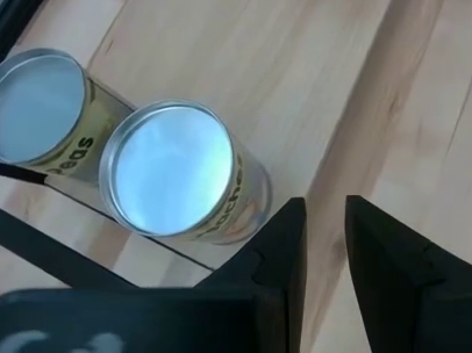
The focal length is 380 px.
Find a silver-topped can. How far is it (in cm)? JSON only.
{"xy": [47, 116], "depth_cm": 20.0}
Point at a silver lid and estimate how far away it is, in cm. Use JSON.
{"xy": [167, 155], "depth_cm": 18.4}
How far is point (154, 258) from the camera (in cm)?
31.2
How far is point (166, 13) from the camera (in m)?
0.330
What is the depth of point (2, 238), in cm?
13.8
